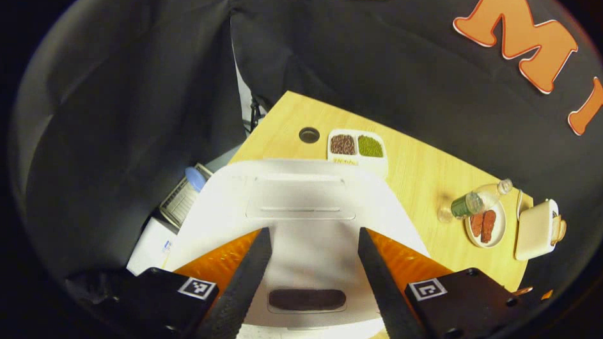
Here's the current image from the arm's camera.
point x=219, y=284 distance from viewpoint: 3 inches.
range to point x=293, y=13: 18 inches.
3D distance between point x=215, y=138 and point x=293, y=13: 32 inches.
